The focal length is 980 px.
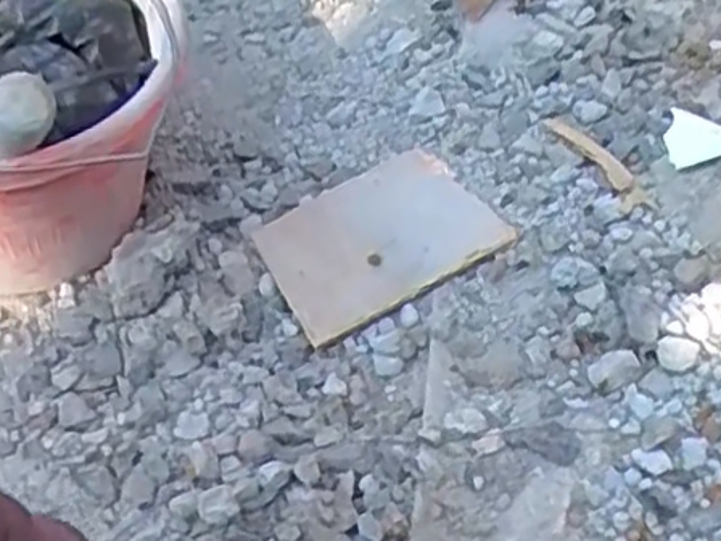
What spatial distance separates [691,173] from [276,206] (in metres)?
0.29

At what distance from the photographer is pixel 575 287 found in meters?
0.64

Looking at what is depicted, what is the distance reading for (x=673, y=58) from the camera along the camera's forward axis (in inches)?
28.92

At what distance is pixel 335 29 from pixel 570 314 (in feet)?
1.10

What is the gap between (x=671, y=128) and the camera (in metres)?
0.70

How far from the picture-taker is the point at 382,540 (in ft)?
1.86

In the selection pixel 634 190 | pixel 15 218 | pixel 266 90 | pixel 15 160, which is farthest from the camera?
pixel 266 90

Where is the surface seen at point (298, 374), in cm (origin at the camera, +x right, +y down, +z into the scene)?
(-4.1, 6.8, 64.4)

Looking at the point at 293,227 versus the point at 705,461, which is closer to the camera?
the point at 705,461

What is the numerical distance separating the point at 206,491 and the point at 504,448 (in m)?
0.18

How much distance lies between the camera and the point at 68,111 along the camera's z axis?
0.60 m

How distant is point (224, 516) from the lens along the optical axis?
22.85 inches

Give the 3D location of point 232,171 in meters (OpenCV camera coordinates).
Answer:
(-0.096, -0.074, 0.734)

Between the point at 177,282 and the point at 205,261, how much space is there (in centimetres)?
2.6

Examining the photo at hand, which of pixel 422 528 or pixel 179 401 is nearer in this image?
pixel 422 528

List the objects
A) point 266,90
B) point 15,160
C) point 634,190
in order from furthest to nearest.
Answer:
1. point 266,90
2. point 634,190
3. point 15,160

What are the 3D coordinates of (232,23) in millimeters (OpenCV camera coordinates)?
(-107, -207, 821)

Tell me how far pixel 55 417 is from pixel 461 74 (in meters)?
0.39

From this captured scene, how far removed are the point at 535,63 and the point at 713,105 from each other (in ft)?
0.45

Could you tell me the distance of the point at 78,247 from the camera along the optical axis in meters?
0.65

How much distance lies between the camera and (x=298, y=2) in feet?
2.72

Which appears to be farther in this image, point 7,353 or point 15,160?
point 7,353

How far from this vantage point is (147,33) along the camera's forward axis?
638 mm
